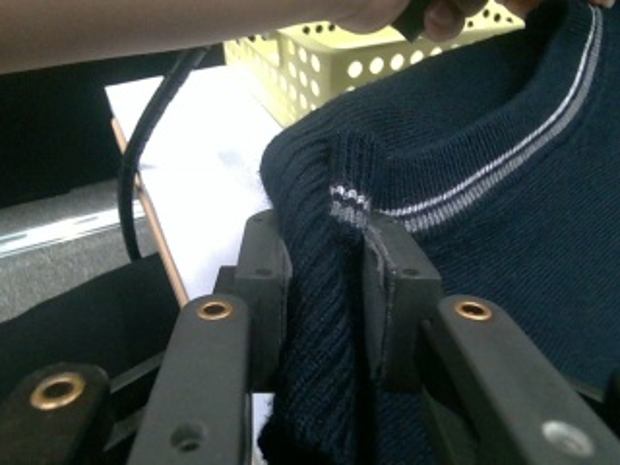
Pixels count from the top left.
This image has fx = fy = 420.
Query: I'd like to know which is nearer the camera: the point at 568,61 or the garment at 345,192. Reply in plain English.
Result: The point at 568,61 and the garment at 345,192 differ in depth, and the closer of them is the garment at 345,192.
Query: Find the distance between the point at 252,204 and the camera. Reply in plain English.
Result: The distance from the camera to the point at 252,204 is 260 mm.
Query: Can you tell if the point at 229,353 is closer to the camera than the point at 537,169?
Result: yep
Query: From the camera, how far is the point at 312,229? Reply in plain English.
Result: Looking through the camera, the point at 312,229 is about 96 mm away.
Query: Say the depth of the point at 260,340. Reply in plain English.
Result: From the viewpoint of this photo, the point at 260,340 is 80 mm away.
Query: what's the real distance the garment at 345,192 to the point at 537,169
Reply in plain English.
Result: The garment at 345,192 and the point at 537,169 sit about 111 mm from each other.
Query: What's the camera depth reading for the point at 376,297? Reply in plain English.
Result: Seen from the camera, the point at 376,297 lies at a depth of 86 mm.
